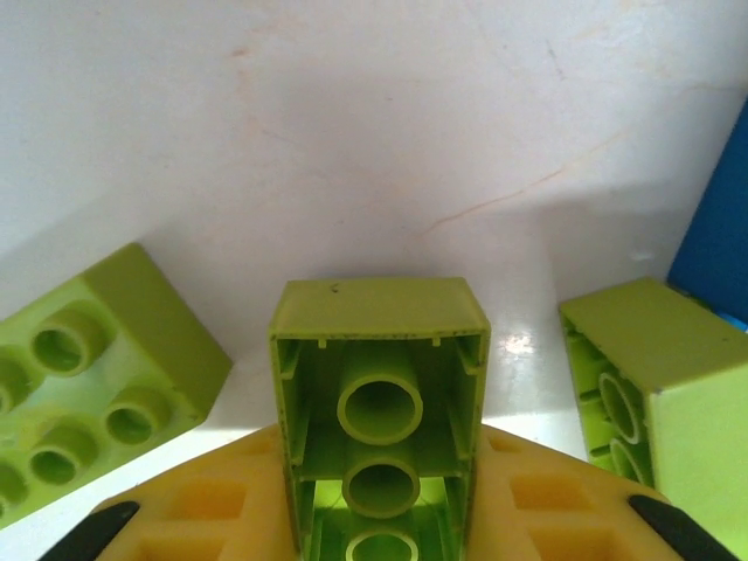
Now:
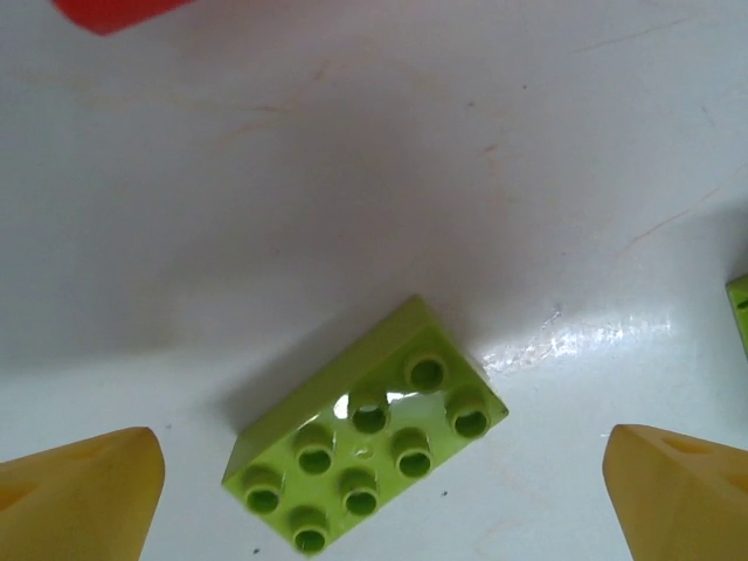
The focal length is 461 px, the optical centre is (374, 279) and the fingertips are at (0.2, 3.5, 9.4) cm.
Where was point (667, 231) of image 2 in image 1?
[487, 218]
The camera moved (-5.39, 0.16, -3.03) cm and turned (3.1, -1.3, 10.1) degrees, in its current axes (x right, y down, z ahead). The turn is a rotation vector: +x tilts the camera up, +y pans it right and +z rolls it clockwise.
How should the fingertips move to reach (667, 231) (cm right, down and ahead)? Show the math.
Same point in image 1: (487, 218)
Lens distortion: small
Without the rotation = (487, 218) rotated by (-3.1, 1.3, -10.1) degrees = (487, 223)
Parallax in x = 487 - 667 = -180 px
Pixels from centre = 487 - 374 = 113 px
Depth = (focal length * move right - pixels from centre * move ahead) / parallax = (461 * (-5.39) - 113 * (-3.03)) / (-180) = (-2484.79 - (-342.39)) / (-180) = -2142.4 / (-180) = 11.9 cm
Right of the camera = (x - centre x) * depth / focal length = (667 - 374) * 11.9 / 461 = 7.6 cm
Down from the camera = (y - centre y) * depth / focal length = (231 - 279) * 11.9 / 461 = -1.2 cm
From the fingertips = (right, down, depth) - fingertips = (7.6, -1.2, 11.9) - (0.2, 3.5, 9.4) = (7.4, -4.7, 2.5) cm
Between the fingers? no
